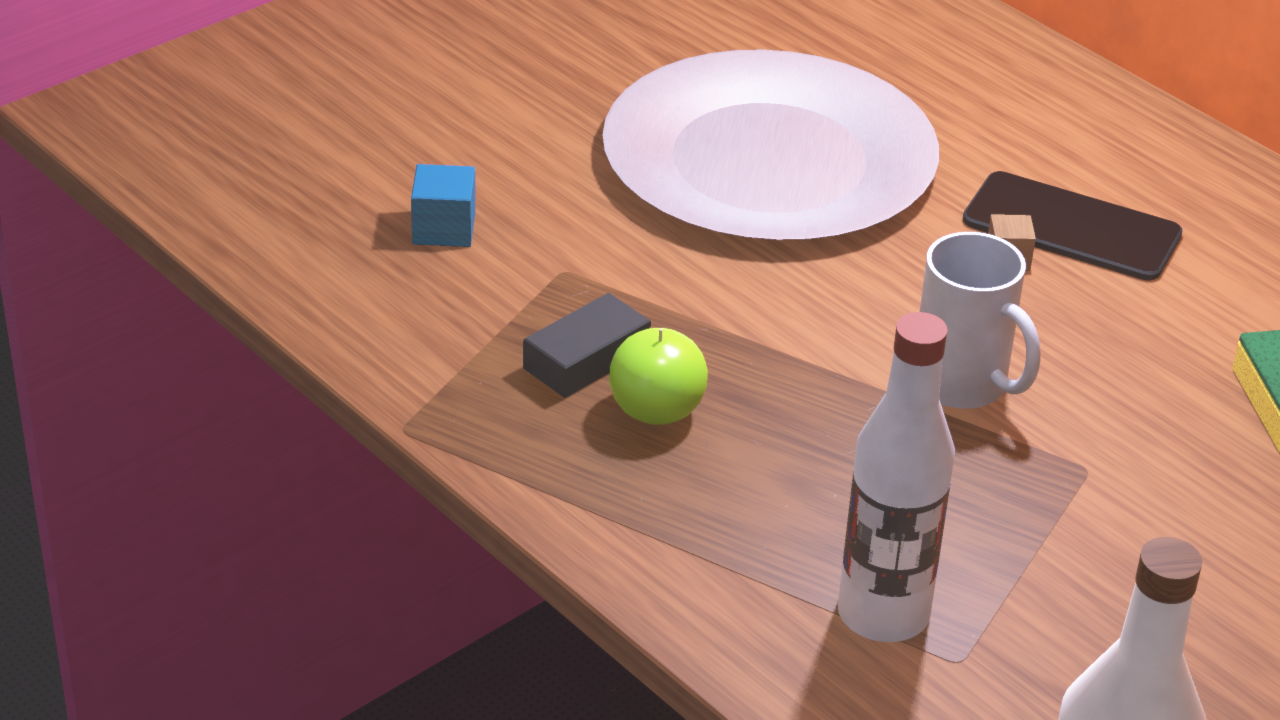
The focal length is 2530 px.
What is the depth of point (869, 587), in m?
1.584
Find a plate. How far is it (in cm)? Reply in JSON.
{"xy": [771, 144], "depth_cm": 203.6}
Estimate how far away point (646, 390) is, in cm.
172.6
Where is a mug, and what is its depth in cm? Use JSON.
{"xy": [979, 317], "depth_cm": 174.1}
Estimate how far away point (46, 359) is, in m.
2.219
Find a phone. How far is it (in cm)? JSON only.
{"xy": [1079, 225], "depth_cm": 195.7}
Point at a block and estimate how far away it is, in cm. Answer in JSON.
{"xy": [581, 344], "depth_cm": 178.6}
